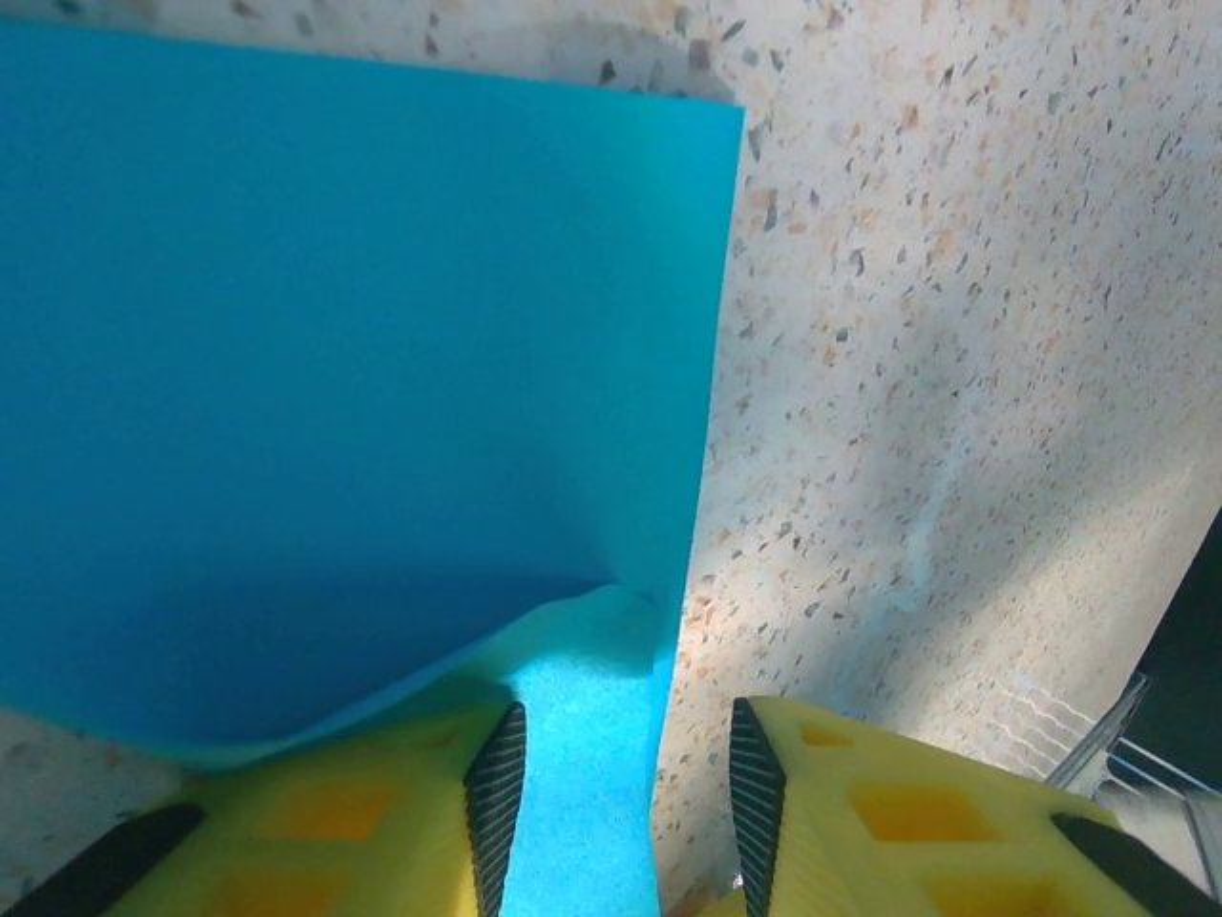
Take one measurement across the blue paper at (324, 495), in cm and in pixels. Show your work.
Actual span ≈ 6.0 cm
Endpoints: (297, 742), (372, 63)
Span in pixels = sqrt((372 - 297)^2 + (742 - 63)^2) = 683 px
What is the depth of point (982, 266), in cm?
12.8
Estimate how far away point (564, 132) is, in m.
0.064
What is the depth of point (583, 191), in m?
0.067
